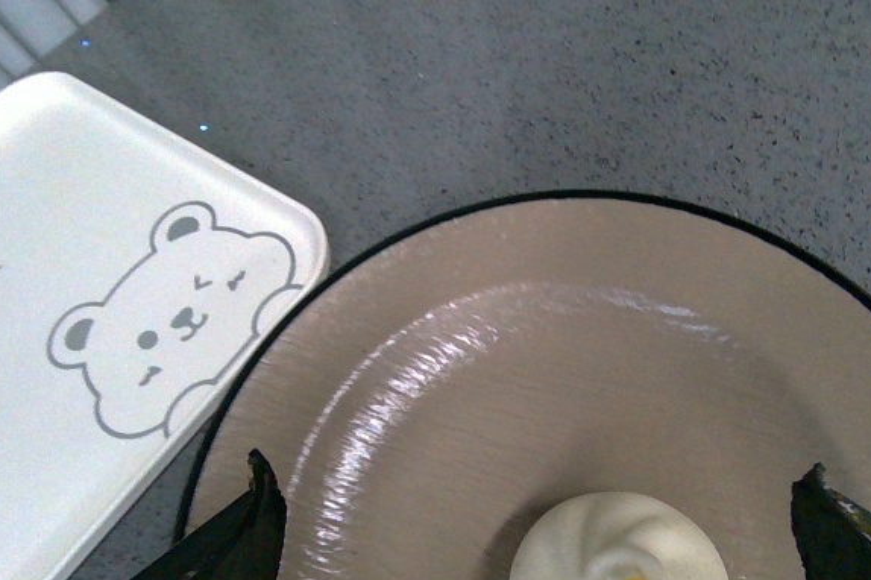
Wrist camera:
Suppose the photo fades out column by column, beginning on the right. Is the rectangular cream-white tray at (x=147, y=261) gone before the middle of the picture?
a: yes
b: no
Answer: b
If the wrist turned the camera away from the rectangular cream-white tray at (x=147, y=261), would it be turning left or right?
a: left
b: right
Answer: b
